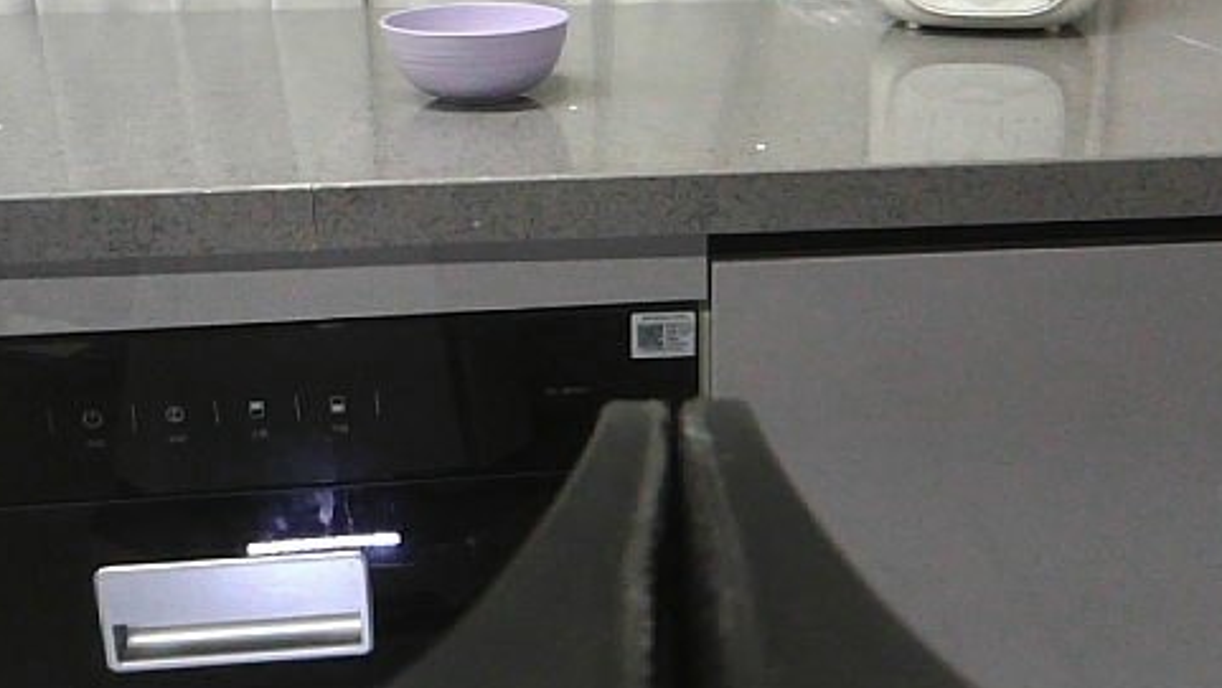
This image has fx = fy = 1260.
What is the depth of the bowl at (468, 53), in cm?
85.5
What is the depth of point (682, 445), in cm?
10.6
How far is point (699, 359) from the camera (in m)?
0.79
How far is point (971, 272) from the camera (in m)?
0.78
